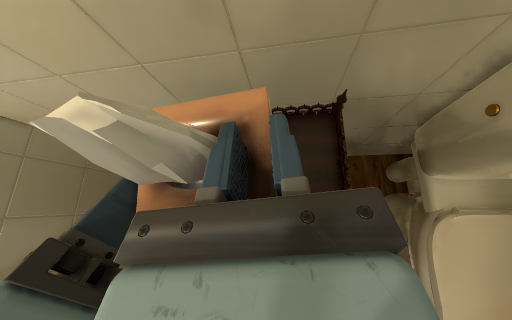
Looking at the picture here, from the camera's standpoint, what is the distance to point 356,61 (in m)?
0.346

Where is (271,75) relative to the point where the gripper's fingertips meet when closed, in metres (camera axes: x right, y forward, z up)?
(0.032, 0.255, 0.163)

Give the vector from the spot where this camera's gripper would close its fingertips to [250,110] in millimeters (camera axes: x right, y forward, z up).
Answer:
(-5, 18, 25)

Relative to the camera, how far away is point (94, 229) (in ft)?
0.430

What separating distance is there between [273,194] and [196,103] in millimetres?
102

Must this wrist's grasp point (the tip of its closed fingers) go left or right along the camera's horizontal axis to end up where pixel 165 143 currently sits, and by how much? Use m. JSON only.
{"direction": "left", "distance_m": 0.046}

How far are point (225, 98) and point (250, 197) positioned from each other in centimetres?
8.5

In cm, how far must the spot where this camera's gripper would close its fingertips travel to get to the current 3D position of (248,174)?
2.7

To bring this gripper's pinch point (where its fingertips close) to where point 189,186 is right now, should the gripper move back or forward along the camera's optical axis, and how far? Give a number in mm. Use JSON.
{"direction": "forward", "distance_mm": 27}

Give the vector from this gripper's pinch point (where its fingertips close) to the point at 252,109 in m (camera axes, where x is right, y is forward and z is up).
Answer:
(-0.004, 0.018, 0.026)

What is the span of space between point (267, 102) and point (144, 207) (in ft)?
0.421

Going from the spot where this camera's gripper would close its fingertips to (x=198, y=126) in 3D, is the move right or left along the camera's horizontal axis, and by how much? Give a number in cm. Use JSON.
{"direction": "left", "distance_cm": 4.9}

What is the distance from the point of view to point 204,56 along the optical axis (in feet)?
1.108

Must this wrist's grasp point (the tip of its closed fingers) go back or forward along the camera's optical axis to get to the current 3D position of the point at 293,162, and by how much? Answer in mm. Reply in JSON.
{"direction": "back", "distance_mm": 45}

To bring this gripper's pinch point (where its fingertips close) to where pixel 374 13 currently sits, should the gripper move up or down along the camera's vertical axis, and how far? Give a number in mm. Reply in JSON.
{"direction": "up", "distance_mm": 193}

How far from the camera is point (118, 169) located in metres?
0.099

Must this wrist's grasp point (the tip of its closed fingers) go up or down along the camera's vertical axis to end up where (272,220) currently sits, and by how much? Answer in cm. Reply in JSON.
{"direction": "down", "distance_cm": 3.5}

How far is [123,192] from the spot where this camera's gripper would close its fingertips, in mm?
122

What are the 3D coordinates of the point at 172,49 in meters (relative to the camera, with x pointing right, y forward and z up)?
(-0.147, 0.322, 0.195)

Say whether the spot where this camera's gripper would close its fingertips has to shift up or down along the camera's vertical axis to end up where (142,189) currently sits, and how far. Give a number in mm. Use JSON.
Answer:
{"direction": "down", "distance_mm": 39}
